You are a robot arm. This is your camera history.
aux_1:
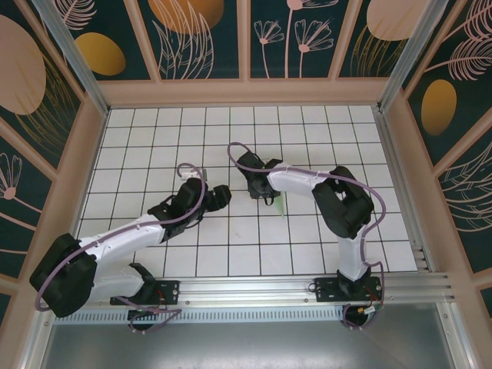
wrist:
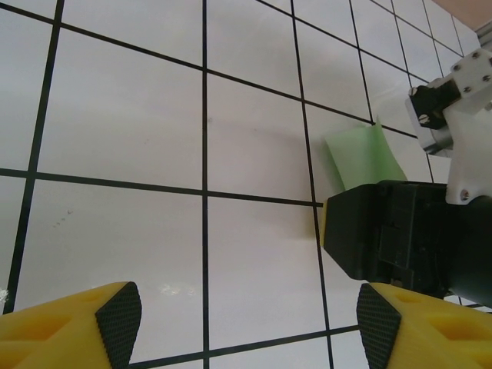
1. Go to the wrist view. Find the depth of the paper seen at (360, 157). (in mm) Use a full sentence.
From where the picture was taken, the paper seen at (360, 157) is about 307 mm away.
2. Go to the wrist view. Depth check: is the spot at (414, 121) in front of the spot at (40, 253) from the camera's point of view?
Nope.
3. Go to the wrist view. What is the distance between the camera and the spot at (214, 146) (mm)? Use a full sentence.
In camera coordinates, the spot at (214, 146) has a depth of 223 mm.
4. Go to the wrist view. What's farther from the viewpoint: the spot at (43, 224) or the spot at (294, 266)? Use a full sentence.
Comparing the spot at (294, 266) and the spot at (43, 224), the more distant object is the spot at (294, 266).
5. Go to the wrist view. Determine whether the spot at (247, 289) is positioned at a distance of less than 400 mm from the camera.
Yep.
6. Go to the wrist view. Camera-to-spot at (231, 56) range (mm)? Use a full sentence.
Measured from the camera, the spot at (231, 56) is 255 mm away.
